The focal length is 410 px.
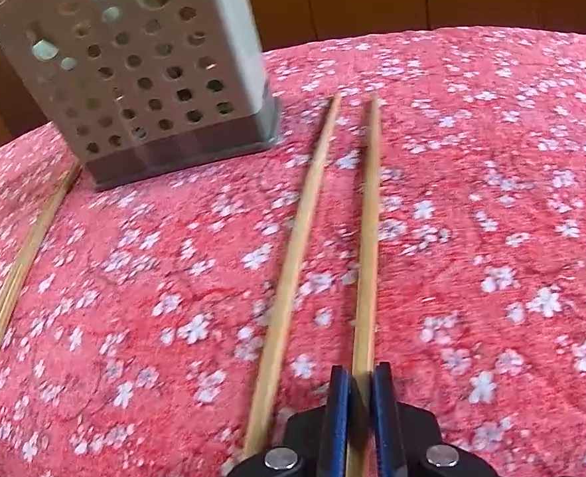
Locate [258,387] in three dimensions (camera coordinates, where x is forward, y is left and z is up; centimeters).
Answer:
(13.2, 1.3, -5.0)

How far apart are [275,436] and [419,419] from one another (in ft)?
0.185

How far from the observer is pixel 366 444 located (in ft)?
0.348

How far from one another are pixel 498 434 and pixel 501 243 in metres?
0.076

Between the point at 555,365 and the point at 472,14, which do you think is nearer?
the point at 555,365

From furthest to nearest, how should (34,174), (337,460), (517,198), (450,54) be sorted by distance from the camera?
(34,174), (450,54), (517,198), (337,460)

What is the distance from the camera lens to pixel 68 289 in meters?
0.196

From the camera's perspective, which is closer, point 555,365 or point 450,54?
point 555,365

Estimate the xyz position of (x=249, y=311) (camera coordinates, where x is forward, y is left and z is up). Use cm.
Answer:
(15.7, 1.7, -2.8)

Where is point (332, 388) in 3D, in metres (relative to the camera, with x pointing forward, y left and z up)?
(0.099, -0.010, -0.038)

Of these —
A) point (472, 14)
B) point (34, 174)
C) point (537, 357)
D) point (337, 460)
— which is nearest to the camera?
point (337, 460)

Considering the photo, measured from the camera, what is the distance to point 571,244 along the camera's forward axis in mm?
137

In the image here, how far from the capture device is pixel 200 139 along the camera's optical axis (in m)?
0.228

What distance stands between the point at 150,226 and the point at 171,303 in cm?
5.6

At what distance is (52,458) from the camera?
0.441ft

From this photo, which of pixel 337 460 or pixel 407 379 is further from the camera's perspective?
pixel 407 379

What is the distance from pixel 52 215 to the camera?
0.830ft

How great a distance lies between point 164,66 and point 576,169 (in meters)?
0.212

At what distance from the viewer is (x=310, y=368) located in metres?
0.135

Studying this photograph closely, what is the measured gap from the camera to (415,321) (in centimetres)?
13.6

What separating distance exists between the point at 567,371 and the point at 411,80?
203 mm

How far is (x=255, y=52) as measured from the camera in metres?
0.213

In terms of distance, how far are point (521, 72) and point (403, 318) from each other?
0.205 m
